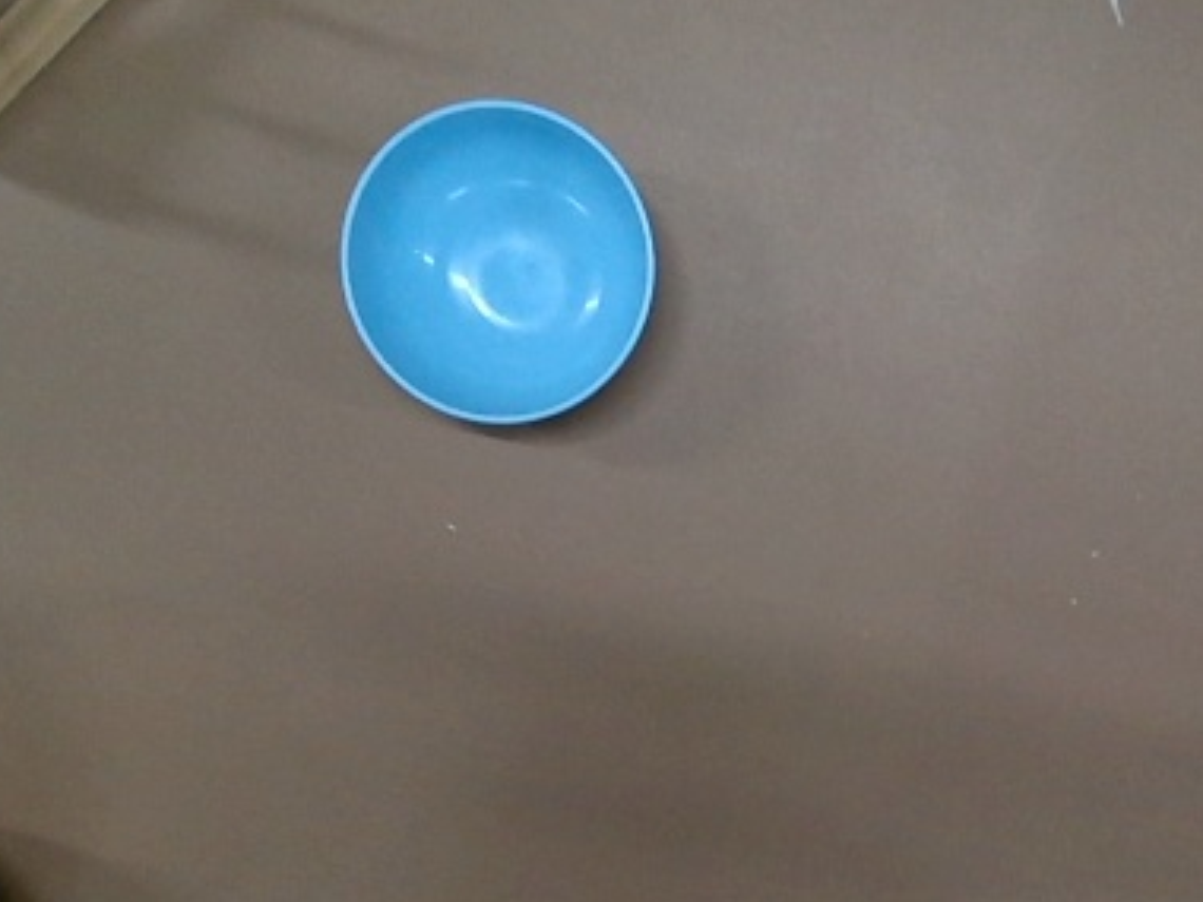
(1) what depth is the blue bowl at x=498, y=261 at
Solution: About 55.4 centimetres.
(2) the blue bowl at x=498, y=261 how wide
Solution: About 13.3 centimetres, judging by the image.
